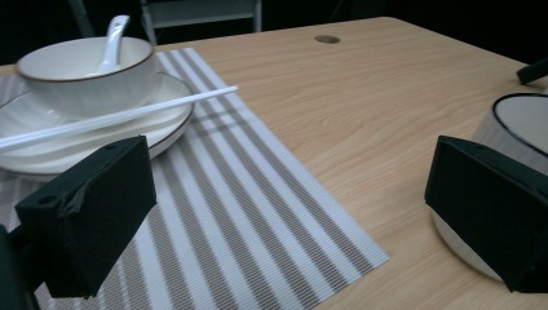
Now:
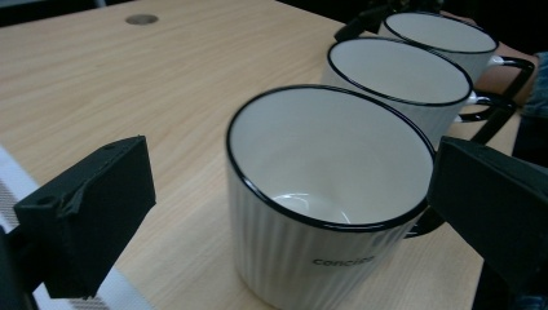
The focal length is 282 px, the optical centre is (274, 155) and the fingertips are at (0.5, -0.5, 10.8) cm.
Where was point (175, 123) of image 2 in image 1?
[367, 119]
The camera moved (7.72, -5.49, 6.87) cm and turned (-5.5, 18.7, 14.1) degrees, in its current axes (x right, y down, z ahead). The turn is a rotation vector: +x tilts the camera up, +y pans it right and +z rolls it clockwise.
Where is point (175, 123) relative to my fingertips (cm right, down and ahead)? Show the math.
In image 1: (367, 119)
Lens distortion: small
Without the rotation = (367, 119) rotated by (5.5, -18.7, -14.1) degrees = (259, 83)
Shift in x = 259 - 175 = 84 px
Pixels from centre = 259 - 274 = -15 px
Depth = (focal length * move right - pixels from centre * move ahead) / shift = (282 * 7.72 - (-15) * 6.87) / 84 = (2177.04 - (-103.05)) / 84 = 2280.09 / 84 = 27.1 cm
Right of the camera = (x - centre x) * depth / focal length = (175 - 274) * 27.1 / 282 = -9.5 cm
Down from the camera = (y - centre y) * depth / focal length = (123 - 155) * 27.1 / 282 = -3.1 cm
Offset = (right, down, depth) - fingertips = (-9.5, -3.1, 27.1) - (0.5, -0.5, 10.8) = (-10.0, -2.6, 16.3) cm
Between the fingers? no
